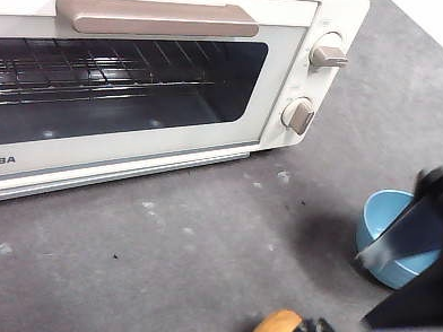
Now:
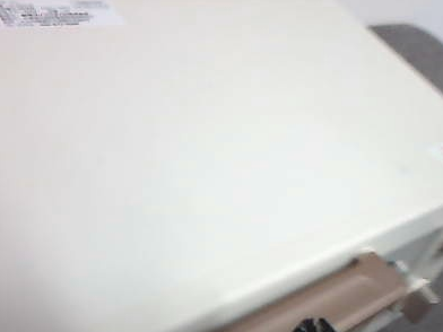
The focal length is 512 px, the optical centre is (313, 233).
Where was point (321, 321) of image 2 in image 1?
on the gripper
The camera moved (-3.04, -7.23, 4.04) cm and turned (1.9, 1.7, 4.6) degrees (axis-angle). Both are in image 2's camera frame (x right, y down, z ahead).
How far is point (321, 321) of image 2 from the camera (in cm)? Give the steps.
In image 1: it moves with the camera, so can't triangulate
Estimated depth ≈ 12.8 cm
